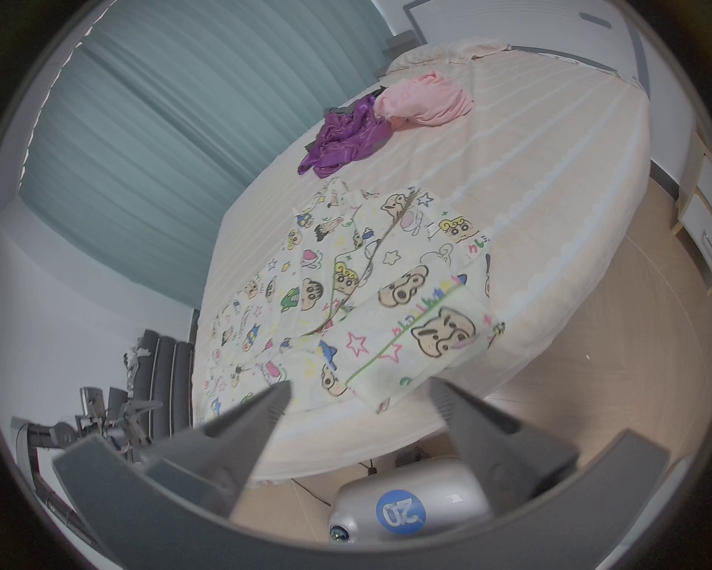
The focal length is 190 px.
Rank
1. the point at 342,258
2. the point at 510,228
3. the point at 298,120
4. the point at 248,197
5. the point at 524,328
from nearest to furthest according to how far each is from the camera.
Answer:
the point at 524,328 → the point at 510,228 → the point at 342,258 → the point at 248,197 → the point at 298,120

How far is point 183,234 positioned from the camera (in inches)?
52.78

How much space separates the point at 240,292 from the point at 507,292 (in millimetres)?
523

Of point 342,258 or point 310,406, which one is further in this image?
point 342,258

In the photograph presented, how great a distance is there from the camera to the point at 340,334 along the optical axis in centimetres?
20.0

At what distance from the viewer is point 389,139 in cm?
40.0

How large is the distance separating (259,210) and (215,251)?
398mm

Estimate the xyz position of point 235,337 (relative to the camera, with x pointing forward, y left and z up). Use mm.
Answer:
(370, 263, -113)

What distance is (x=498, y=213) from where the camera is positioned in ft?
0.62

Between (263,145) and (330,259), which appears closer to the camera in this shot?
(330,259)

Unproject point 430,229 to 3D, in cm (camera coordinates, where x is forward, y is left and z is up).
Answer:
(22.8, -9.4, 7.0)

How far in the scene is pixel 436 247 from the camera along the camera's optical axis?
0.21 metres

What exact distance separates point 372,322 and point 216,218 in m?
1.84

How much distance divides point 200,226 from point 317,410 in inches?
75.08

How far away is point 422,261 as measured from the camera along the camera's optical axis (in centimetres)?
21.6

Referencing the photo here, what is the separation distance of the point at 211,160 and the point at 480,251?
1.77 metres

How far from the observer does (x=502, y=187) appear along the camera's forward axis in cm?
19.7

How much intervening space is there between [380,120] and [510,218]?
0.42m

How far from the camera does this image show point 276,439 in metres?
0.21

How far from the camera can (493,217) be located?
0.19 meters

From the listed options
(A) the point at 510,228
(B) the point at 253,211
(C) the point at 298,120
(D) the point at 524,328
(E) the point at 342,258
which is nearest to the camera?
(D) the point at 524,328

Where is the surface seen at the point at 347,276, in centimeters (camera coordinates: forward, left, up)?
(26.2, 1.2, 1.2)

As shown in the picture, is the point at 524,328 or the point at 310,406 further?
the point at 310,406
